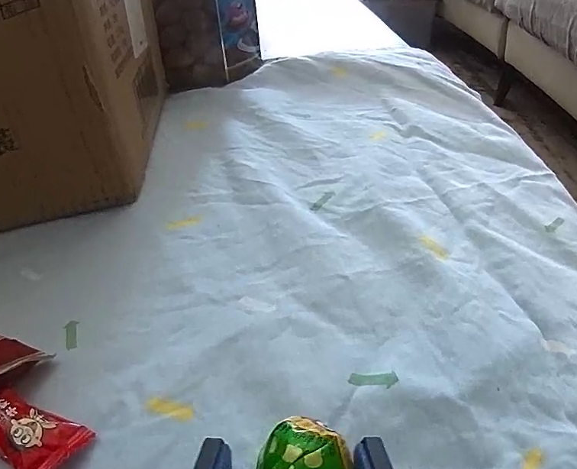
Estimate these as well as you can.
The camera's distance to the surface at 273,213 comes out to 20.6 cm.
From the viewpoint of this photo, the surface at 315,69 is 32.8 cm away.
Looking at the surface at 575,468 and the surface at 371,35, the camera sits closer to the surface at 575,468.
